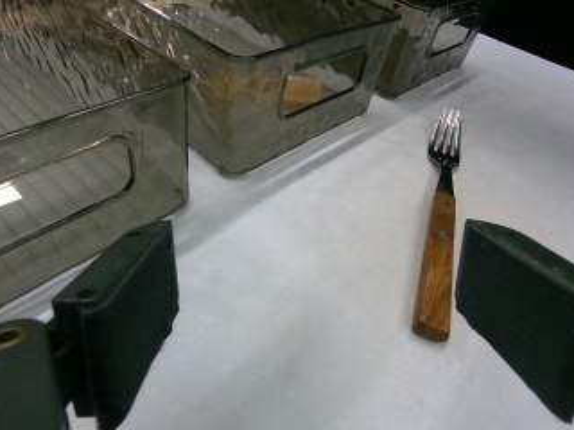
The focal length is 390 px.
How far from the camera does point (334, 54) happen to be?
234mm

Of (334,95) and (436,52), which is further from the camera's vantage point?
(436,52)

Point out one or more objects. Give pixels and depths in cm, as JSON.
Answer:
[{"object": "fork", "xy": [438, 260], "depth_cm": 20.1}]

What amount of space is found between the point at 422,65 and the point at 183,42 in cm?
22.8

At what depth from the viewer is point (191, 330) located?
16.6 cm

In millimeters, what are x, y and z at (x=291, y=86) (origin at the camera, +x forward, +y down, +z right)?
(249, -82, 3)

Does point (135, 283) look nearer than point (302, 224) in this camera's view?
Yes

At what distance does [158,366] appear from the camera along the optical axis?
0.154 m

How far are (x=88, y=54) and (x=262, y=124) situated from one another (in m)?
0.108

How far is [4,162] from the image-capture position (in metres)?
0.125

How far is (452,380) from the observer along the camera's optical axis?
168 mm

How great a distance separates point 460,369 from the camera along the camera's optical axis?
0.564ft

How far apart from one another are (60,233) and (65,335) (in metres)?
0.111

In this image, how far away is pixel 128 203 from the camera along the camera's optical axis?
180mm

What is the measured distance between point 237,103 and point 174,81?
4.7cm

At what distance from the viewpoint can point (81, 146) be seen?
0.143m

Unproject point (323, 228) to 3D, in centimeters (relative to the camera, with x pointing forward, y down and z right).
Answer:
(22.2, 0.8, 2.1)
